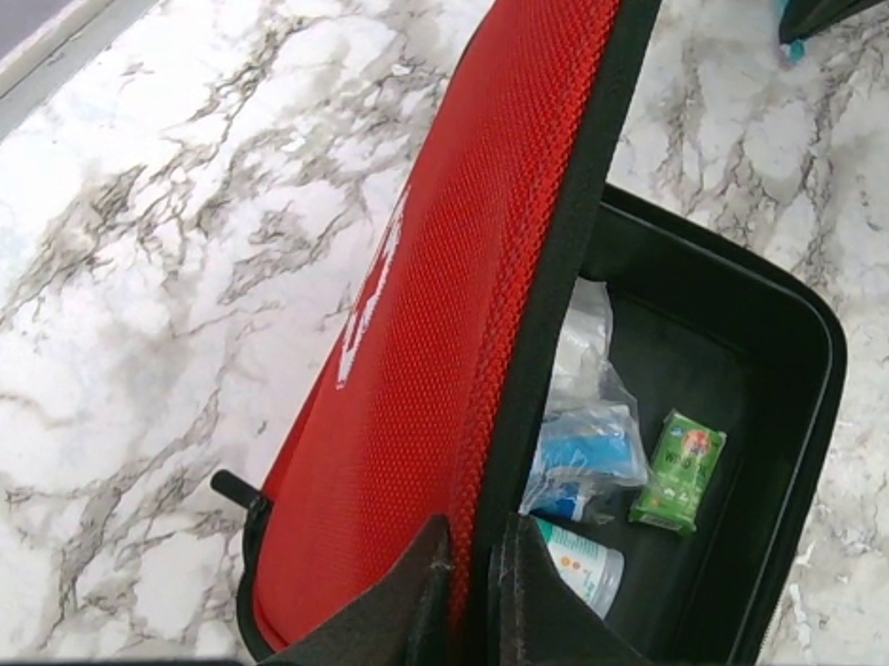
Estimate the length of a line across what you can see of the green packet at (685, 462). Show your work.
True size ≈ 6.1 cm
Edges: (659, 527), (700, 425)
Size in pixels = √((700 - 659)² + (527 - 425)²) = 110 px
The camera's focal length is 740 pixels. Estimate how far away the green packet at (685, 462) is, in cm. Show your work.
Depth = focal length · true size / size in pixels = 740 · 6.1 / 110 = 41.0 cm
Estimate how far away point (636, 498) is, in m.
0.40
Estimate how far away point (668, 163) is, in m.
0.48
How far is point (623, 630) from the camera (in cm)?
39.6
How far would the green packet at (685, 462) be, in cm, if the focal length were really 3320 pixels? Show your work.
Depth = focal length · true size / size in pixels = 3320 · 6.1 / 110 = 184.1 cm
